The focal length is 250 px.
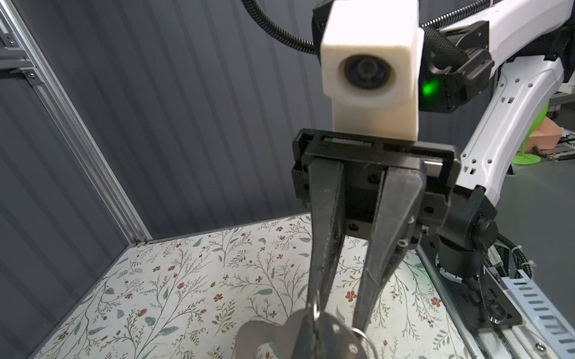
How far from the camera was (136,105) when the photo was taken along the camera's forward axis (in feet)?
2.123

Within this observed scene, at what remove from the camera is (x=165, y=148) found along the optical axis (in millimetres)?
688

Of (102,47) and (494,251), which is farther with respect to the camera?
(102,47)

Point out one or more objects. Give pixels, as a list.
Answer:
- keyring [317, 310]

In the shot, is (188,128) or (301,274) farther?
(188,128)

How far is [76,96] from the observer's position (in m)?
0.652

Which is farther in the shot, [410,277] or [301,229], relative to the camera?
[301,229]

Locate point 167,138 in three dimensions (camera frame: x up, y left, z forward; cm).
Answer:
(9.5, 29.8, 67.6)

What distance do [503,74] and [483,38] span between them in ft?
0.595

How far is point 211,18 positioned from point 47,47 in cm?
36.7

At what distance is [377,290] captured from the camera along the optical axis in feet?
0.367

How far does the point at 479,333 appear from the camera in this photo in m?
0.306

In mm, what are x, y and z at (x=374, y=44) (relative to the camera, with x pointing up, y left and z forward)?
(44, -31, 87)

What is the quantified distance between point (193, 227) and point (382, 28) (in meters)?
0.794

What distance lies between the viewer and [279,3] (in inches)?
20.75

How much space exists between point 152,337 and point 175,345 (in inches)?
2.18

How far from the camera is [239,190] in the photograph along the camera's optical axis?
28.46 inches

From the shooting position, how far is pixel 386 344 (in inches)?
13.02
